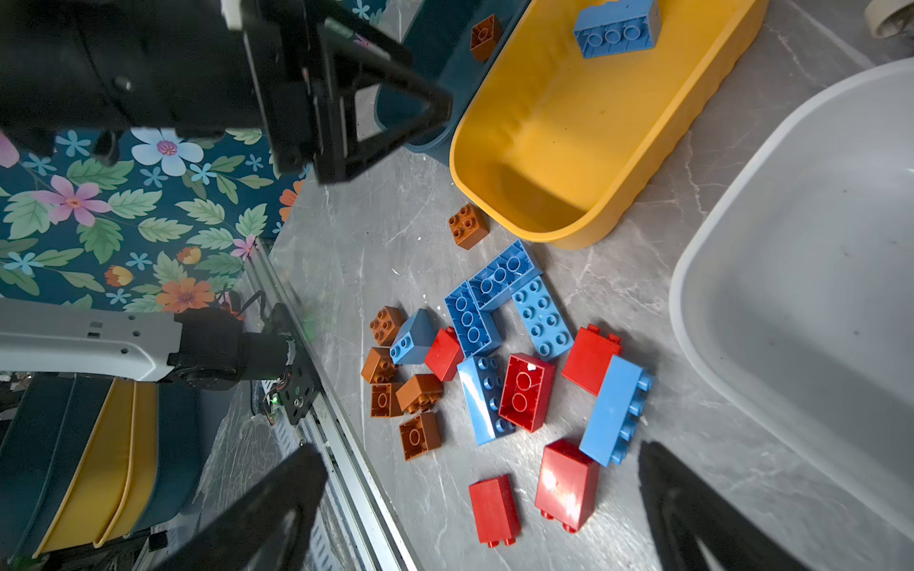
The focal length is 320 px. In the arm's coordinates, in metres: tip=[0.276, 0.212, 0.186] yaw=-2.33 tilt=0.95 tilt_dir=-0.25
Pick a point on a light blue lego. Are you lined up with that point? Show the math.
Light blue lego: at (626, 381)
Going straight down, the gripper lands at: (598, 426)
Offset right in the picture ~ 0.020 m
Offset up in the picture ~ 0.026 m
Picture right, in the arm's axes = (cos(yaw), sin(yaw)) = (cos(-2.33), sin(-2.33)) = (-0.688, -0.725)
Picture up, in the arm's axes = (-sin(yaw), cos(yaw)) = (0.725, -0.688)
Move = offset right * picture right + offset up * picture up = 0.020 * (-0.688, -0.725) + 0.026 * (0.725, -0.688) = (0.005, -0.032) m
Target = tip + move = (0.276, 0.212) + (0.005, -0.032) = (0.281, 0.180) m
Length of the move = sqrt(0.005**2 + (-0.032)**2) = 0.032 m
Lined up (within 0.02 m)? 0.032 >= 0.02, so no
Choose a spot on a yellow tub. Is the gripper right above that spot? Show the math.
Yellow tub: at (569, 129)
Going straight down, the gripper lands at: (598, 426)
Offset right in the picture ~ -0.003 m
Offset up in the picture ~ 0.236 m
Picture right, in the arm's axes = (cos(yaw), sin(yaw)) = (cos(-2.33), sin(-2.33)) = (-0.688, -0.725)
Picture up, in the arm's axes = (-sin(yaw), cos(yaw)) = (0.725, -0.688)
Move = offset right * picture right + offset up * picture up = -0.003 * (-0.688, -0.725) + 0.236 * (0.725, -0.688) = (0.173, -0.160) m
Target = tip + move = (0.276, 0.212) + (0.173, -0.160) = (0.449, 0.052) m
Length of the move = sqrt(0.173**2 + (-0.160)**2) = 0.236 m
Lined up (within 0.02 m)? 0.236 >= 0.02, so no
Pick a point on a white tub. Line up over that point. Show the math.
White tub: at (791, 294)
Going straight down, the gripper lands at: (598, 426)
Offset right in the picture ~ 0.112 m
Offset up in the picture ~ 0.072 m
Picture right, in the arm's axes = (cos(yaw), sin(yaw)) = (cos(-2.33), sin(-2.33)) = (-0.688, -0.725)
Picture up, in the arm's axes = (-sin(yaw), cos(yaw)) = (0.725, -0.688)
Move = offset right * picture right + offset up * picture up = 0.112 * (-0.688, -0.725) + 0.072 * (0.725, -0.688) = (-0.025, -0.131) m
Target = tip + move = (0.276, 0.212) + (-0.025, -0.131) = (0.251, 0.081) m
Length of the move = sqrt((-0.025)**2 + (-0.131)**2) = 0.133 m
Lined up already (within 0.02 m)? 0.133 >= 0.02, so no
